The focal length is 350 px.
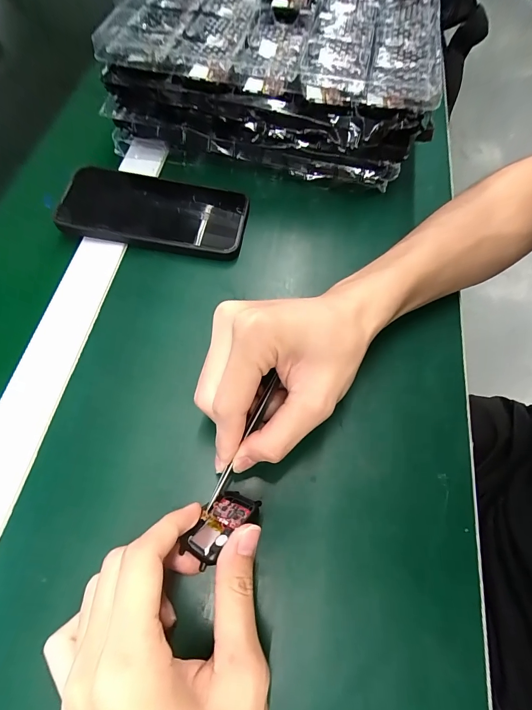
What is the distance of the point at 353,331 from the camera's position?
0.214 meters

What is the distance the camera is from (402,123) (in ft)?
1.037

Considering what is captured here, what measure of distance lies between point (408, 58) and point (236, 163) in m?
0.171

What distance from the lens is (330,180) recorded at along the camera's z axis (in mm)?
363

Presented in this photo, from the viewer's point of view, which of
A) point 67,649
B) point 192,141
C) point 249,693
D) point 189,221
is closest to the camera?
point 249,693

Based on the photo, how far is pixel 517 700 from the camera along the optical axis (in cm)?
29.2

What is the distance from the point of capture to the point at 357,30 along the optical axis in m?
0.361

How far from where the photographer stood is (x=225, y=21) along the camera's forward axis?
14.43 inches

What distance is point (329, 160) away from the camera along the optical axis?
1.125ft

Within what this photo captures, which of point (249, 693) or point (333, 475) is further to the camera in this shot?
point (333, 475)

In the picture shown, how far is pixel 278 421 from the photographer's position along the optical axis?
0.658 feet

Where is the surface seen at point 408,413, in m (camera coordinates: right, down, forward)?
(0.104, 0.046, 0.250)

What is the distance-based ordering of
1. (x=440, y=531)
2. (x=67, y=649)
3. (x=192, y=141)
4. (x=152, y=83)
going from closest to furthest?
(x=67, y=649) < (x=440, y=531) < (x=152, y=83) < (x=192, y=141)

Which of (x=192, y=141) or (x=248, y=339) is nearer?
(x=248, y=339)

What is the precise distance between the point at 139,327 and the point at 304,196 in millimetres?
209

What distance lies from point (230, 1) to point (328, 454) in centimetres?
44.8

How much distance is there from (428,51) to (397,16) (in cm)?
7.0

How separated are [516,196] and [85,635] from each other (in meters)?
0.408

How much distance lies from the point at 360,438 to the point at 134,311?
8.58 inches

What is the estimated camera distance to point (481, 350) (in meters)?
1.251

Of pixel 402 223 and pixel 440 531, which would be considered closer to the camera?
pixel 440 531

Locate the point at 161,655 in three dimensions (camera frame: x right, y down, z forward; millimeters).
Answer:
(-44, 126, 130)

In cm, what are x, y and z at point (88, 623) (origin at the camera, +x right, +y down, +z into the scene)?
(-8.5, 12.9, 15.1)
